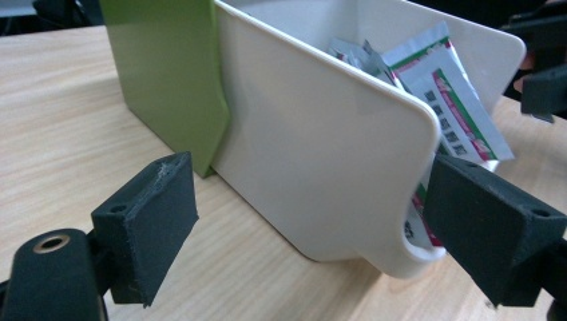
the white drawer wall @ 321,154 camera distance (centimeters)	11.9
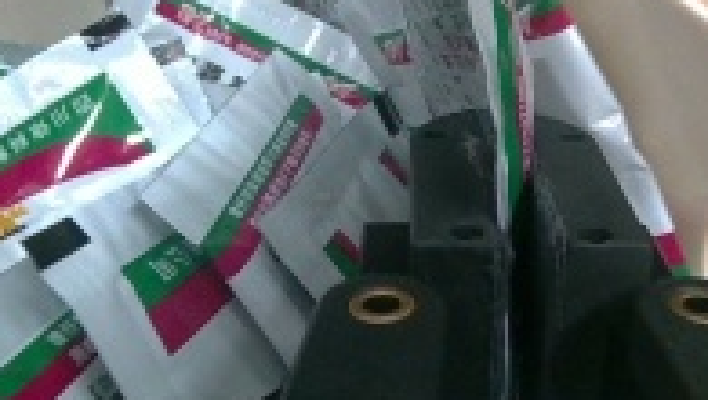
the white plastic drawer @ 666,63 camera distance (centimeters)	12.6
